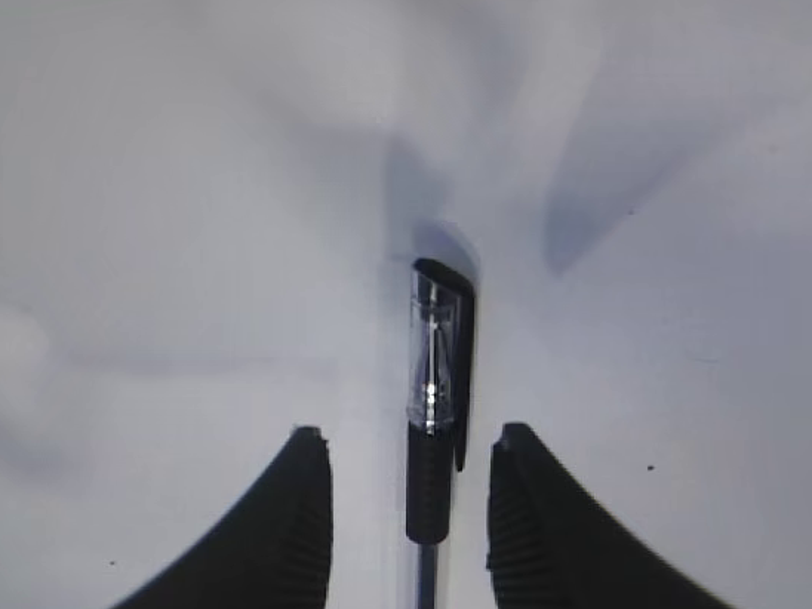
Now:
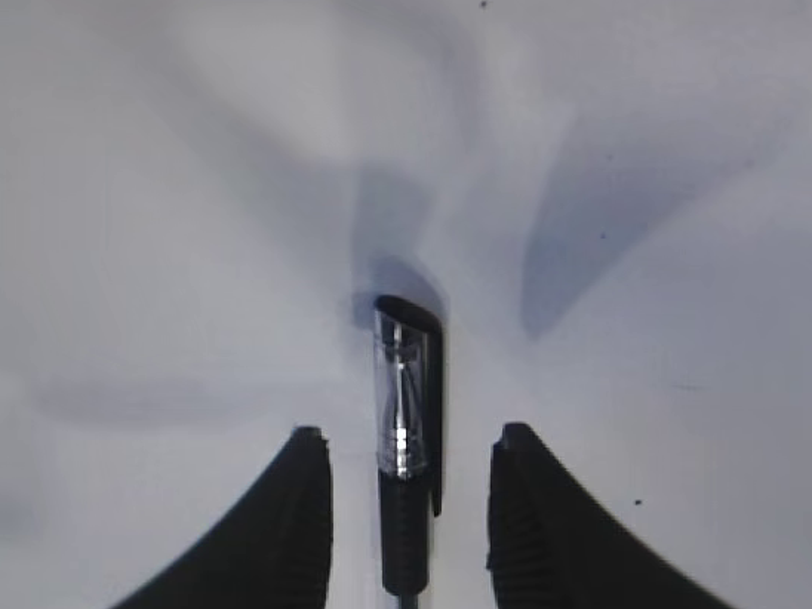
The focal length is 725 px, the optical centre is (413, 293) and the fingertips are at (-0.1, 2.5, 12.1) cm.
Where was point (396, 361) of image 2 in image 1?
[431, 320]
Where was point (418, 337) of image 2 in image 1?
[452, 299]
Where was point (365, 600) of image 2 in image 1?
[388, 548]
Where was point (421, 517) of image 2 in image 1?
[446, 470]
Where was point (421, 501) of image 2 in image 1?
[446, 454]
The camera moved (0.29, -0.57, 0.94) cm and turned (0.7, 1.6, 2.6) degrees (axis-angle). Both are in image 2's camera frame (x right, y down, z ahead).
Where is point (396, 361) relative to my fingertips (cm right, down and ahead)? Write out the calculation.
Same point in image 1: (431, 320)
Lens distortion: small
Corrected for the turn = (431, 320) rotated by (-0.7, -1.6, -2.6) degrees = (412, 328)
Shift in y = 328 - 361 = -33 px
Pixels from centre = 328 - 293 = 35 px
Depth = (focal length * move down - pixels from centre * move ahead) / shift = (725 * (-0.57) - 35 * 0.94) / (-33) = (-413.25 - 32.9) / (-33) = -446.15 / (-33) = 13.5 cm
Right of the camera = (x - centre x) * depth / focal length = (396 - 413) * 13.5 / 725 = -0.3 cm
Down from the camera = (y - centre y) * depth / focal length = (361 - 293) * 13.5 / 725 = 1.3 cm
Offset = (right, down, depth) - fingertips = (-0.3, 1.3, 13.5) - (-0.1, 2.5, 12.1) = (-0.2, -1.2, 1.4) cm
Would closing now pinch that exact spot? no
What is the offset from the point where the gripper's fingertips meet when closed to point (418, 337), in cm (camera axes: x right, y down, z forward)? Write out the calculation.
Same point in image 1: (452, 299)
Lens distortion: small
Corrected for the turn = (452, 299) rotated by (-0.7, -1.6, -2.6) degrees = (432, 307)
Shift in y = 307 - 337 = -30 px
Pixels from centre = 307 - 293 = 14 px
Depth = (focal length * move down - pixels from centre * move ahead) / shift = (725 * (-0.57) - 14 * 0.94) / (-30) = (-413.25 - 13.16) / (-30) = -426.41 / (-30) = 14.2 cm
Right of the camera = (x - centre x) * depth / focal length = (418 - 413) * 14.2 / 725 = 0.1 cm
Down from the camera = (y - centre y) * depth / focal length = (337 - 293) * 14.2 / 725 = 0.9 cm
Offset = (right, down, depth) - fingertips = (0.1, 0.9, 14.2) - (-0.1, 2.5, 12.1) = (0.2, -1.6, 2.1) cm
Would closing now pinch that exact spot? no
